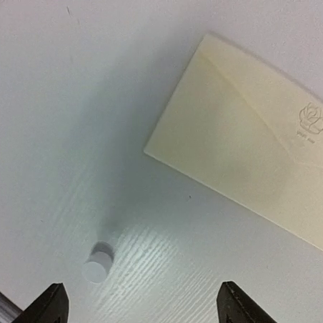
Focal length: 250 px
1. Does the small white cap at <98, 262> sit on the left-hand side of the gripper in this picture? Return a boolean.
True
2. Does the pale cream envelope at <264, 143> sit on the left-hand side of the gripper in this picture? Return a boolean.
False
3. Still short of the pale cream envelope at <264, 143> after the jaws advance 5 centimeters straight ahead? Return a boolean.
True
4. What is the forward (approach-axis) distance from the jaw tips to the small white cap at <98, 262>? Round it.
3 inches
